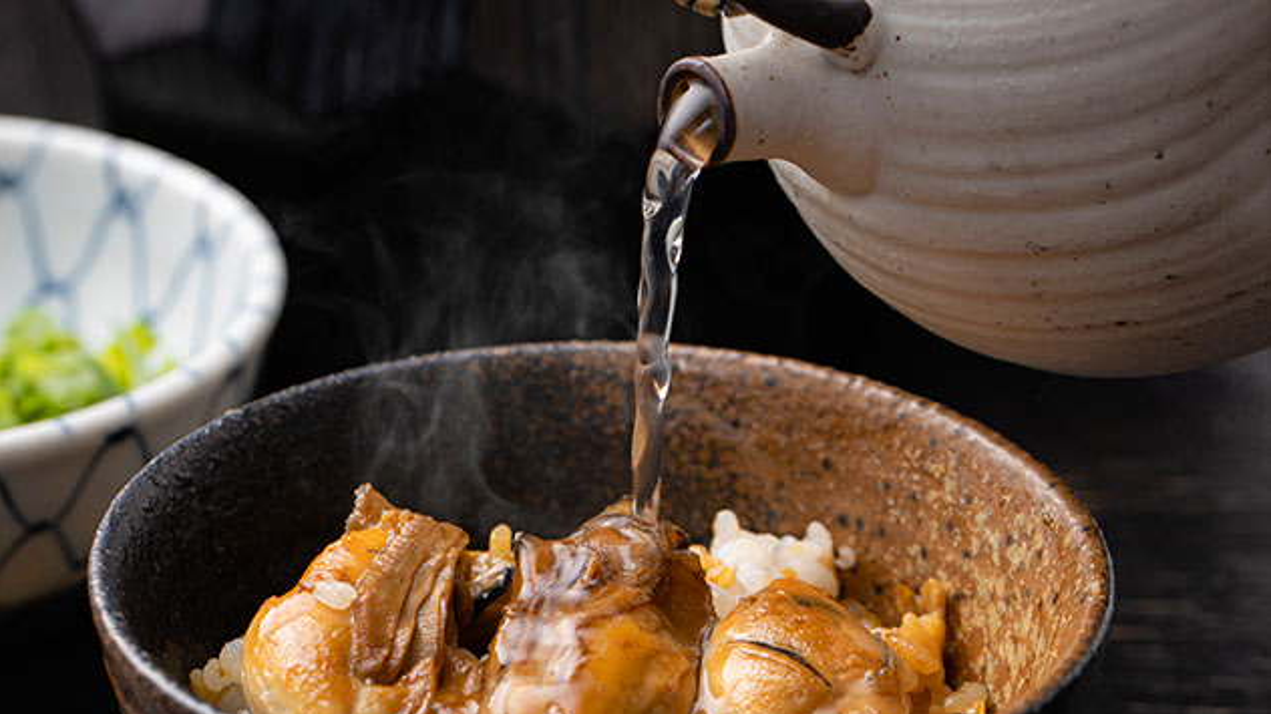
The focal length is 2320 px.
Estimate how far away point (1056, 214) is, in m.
0.30
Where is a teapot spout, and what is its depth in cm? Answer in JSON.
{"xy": [785, 109], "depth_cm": 30.0}
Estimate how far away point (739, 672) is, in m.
0.30
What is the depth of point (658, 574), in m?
0.31
